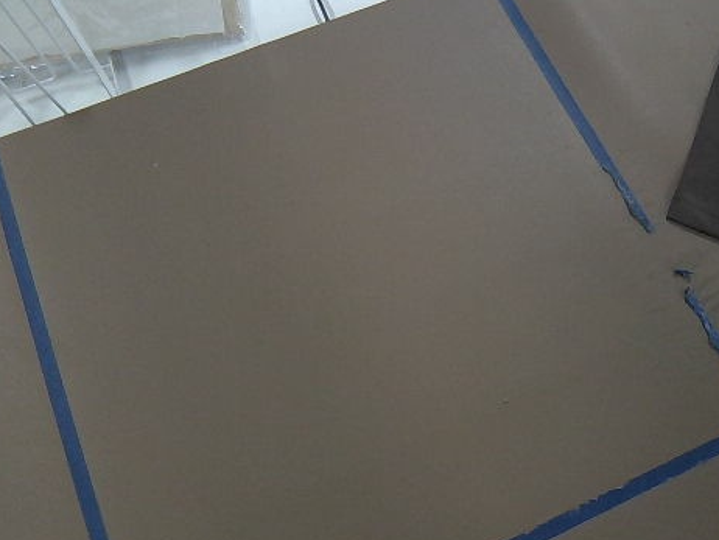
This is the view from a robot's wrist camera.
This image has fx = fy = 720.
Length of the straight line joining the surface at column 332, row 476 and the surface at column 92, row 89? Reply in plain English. Roughly 417 millimetres.
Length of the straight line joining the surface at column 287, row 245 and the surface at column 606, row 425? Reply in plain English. Roughly 243 millimetres.
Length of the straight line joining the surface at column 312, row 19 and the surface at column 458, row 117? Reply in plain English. Roughly 236 millimetres.
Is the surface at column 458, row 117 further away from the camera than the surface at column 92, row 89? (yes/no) No.
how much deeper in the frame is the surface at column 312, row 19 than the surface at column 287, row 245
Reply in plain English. Close to 191 millimetres.
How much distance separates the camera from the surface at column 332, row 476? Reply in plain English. Maybe 449 millimetres.
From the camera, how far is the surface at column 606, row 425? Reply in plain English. Looks like 450 millimetres.
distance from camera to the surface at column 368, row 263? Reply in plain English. About 497 millimetres.
